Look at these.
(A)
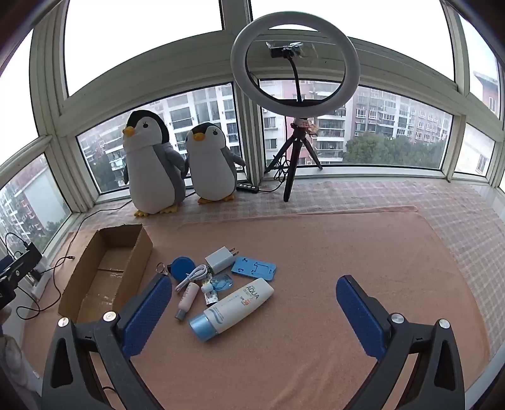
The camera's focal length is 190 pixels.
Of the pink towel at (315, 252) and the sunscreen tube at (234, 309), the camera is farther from the pink towel.
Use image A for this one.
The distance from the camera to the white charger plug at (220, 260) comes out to 35.0 cm.
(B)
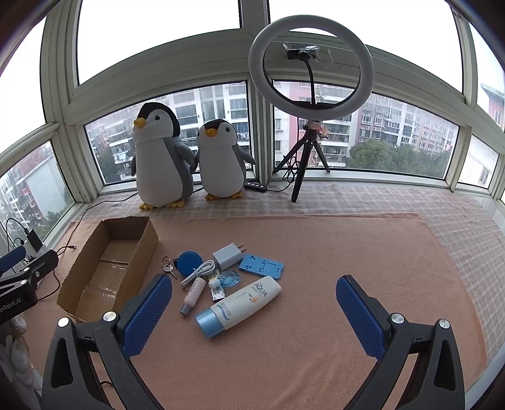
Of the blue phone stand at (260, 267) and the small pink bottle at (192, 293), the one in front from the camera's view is the small pink bottle.
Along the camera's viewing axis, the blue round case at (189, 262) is 34.4 cm out.
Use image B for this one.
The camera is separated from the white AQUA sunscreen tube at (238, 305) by 26.9 cm.
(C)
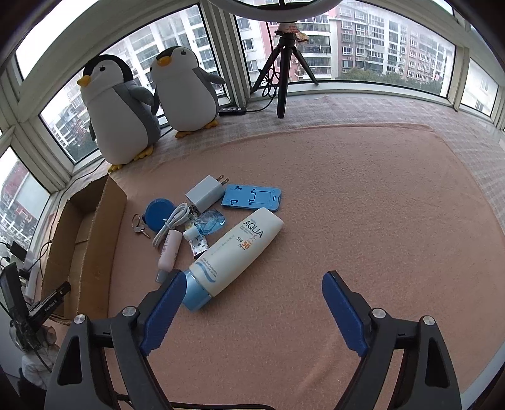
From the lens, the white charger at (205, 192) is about 25.9 cm away.
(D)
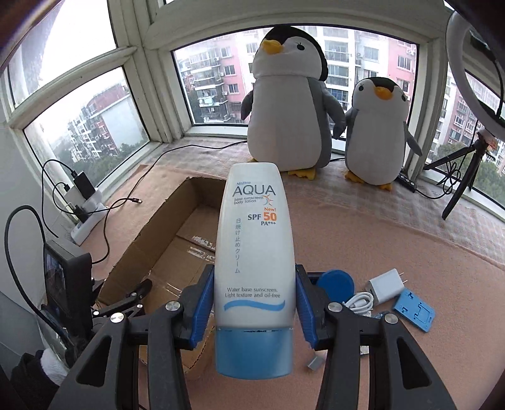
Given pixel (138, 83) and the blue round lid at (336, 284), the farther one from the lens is pixel (138, 83).
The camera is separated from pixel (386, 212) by 29.2 cm.
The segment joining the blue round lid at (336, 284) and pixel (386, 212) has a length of 18.8 cm.
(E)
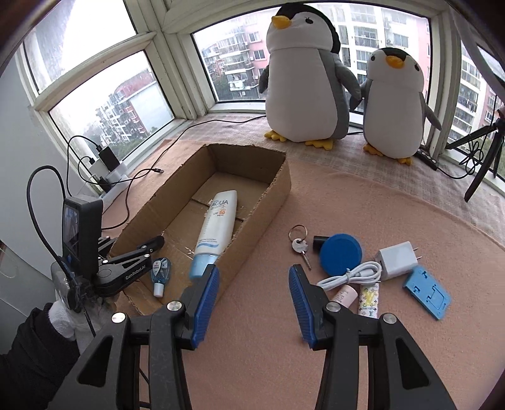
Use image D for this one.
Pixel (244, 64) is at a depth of 37.5 cm.
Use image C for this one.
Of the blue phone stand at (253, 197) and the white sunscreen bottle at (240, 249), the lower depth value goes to the white sunscreen bottle.
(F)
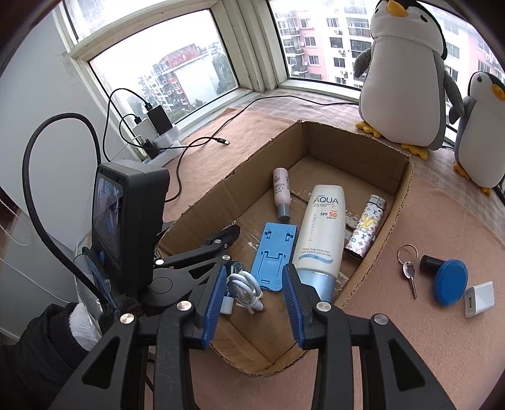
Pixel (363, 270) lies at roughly 13.3 cm from the camera.
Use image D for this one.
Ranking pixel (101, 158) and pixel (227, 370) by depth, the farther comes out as pixel (101, 158).
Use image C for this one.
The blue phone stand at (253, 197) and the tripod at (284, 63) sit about 29.8 cm from each other.
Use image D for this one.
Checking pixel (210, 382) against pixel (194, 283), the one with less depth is pixel (210, 382).
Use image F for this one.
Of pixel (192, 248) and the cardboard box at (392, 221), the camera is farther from pixel (192, 248).
